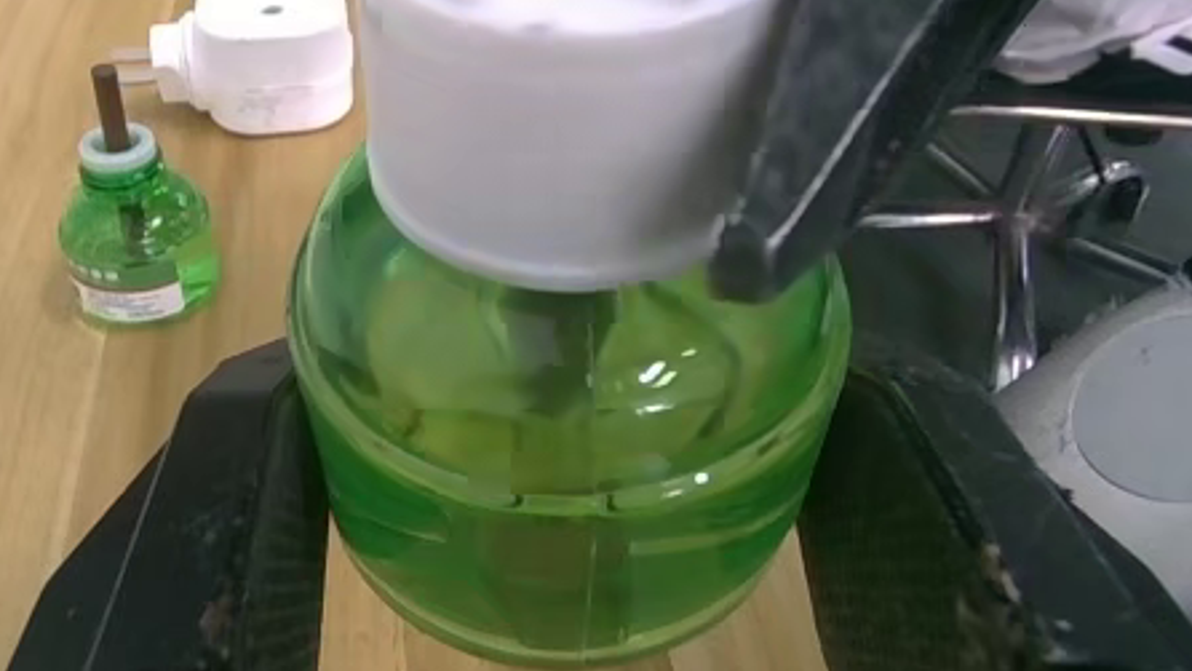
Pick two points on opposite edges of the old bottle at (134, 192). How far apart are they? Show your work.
Physical span: about 3.7 cm
Opposite edges: (61, 218), (182, 176)
Span in the image = sqrt((182 - 61)^2 + (218 - 176)^2) = 128 px
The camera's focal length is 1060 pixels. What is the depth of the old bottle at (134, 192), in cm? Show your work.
Distance from the camera = focal length * physical span / span in the image = 1060 * 3.7 / 128 = 30.6 cm
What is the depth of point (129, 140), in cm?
30.3
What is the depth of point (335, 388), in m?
0.073
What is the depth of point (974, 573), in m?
0.062
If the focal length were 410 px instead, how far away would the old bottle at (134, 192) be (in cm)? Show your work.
Distance from the camera = focal length * physical span / span in the image = 410 * 3.7 / 128 = 11.9 cm
